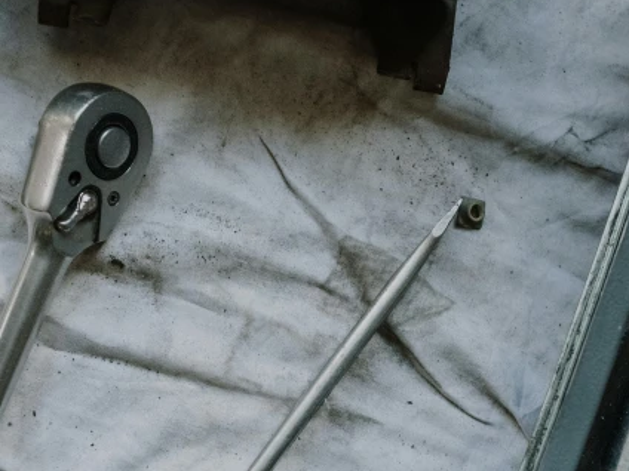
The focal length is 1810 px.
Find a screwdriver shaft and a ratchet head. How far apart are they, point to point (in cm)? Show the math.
Screwdriver shaft: at (334, 369), depth ≈ 62.7 cm
Ratchet head: at (86, 163), depth ≈ 60.9 cm
Gap across the image ≈ 10.8 cm
Depth gap = 62.7 - 60.9 = 1.8 cm
Straight-line distance = sqrt(gap across the image^2 + depth gap^2) = sqrt(10.8^2 + 1.8^2) = 10.9 cm
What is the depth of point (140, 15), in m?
0.65
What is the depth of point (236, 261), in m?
0.65
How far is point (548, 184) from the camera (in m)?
0.66
